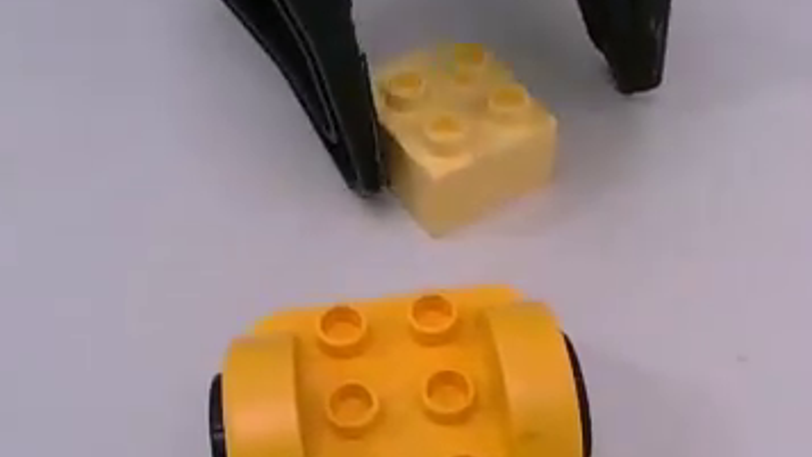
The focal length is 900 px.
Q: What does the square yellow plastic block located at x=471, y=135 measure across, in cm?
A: 3.3 centimeters
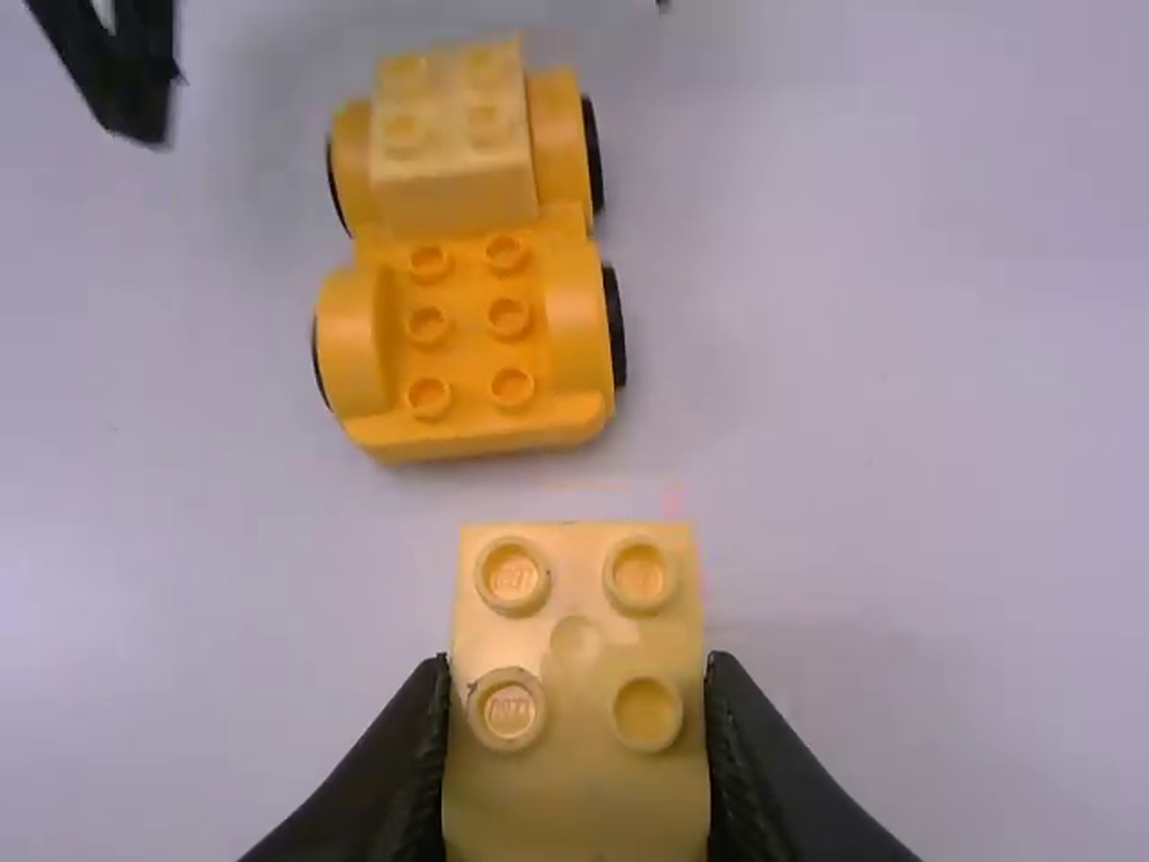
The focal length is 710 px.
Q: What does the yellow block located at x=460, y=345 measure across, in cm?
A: 5.4 centimeters
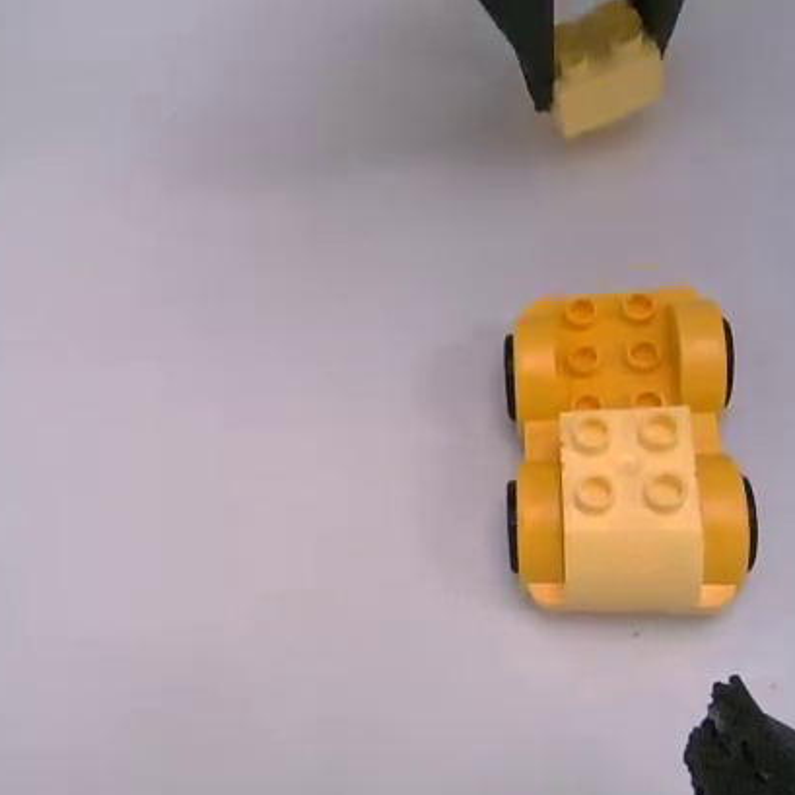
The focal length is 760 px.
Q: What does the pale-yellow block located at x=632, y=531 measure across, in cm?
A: 3.1 centimeters
